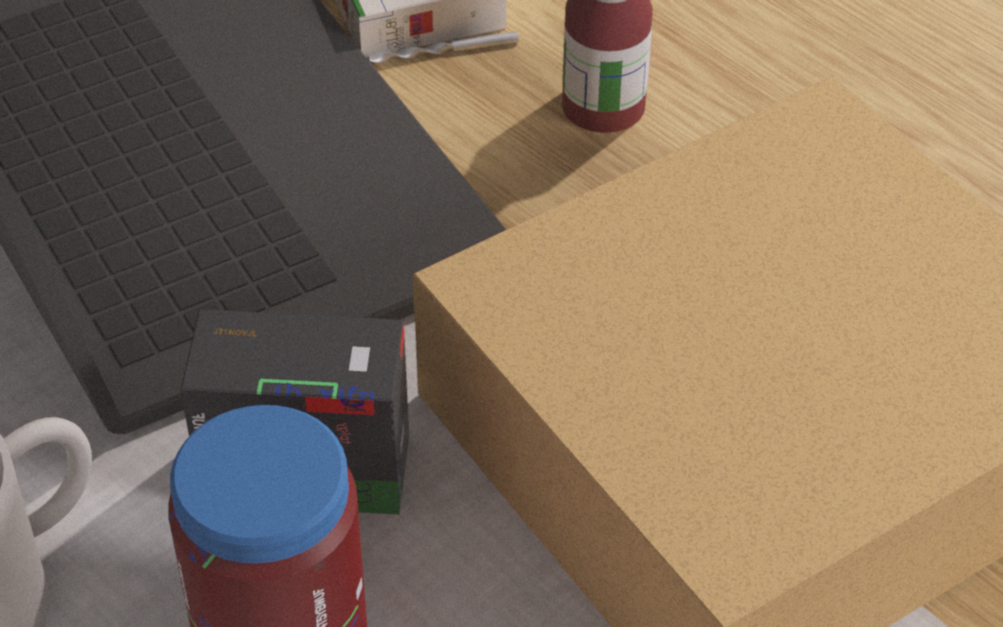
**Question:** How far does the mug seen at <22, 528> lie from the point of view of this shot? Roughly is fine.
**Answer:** About 80 cm

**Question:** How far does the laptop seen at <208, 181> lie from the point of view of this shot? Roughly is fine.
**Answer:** About 100 cm

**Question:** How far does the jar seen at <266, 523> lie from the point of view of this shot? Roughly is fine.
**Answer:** About 72 cm

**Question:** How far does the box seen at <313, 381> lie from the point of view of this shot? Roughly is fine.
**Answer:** About 82 cm

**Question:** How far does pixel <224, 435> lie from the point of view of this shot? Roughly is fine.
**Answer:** About 75 cm

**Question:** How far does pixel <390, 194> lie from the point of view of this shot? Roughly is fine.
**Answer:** About 100 cm

